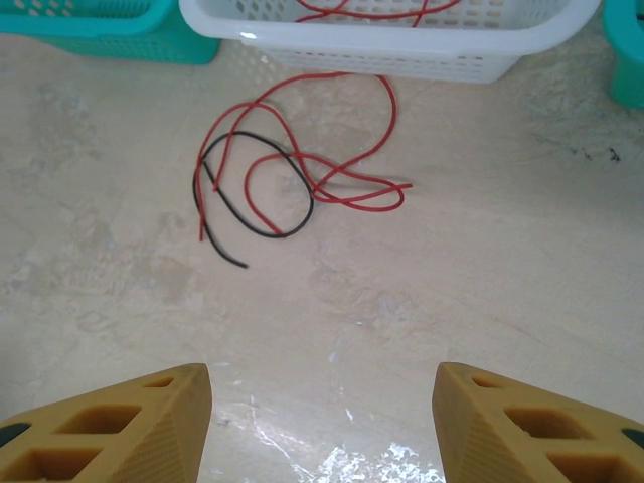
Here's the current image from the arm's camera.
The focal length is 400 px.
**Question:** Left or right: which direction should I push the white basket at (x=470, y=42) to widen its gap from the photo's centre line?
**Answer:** Right

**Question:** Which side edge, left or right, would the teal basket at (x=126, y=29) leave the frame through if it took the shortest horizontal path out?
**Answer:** Left

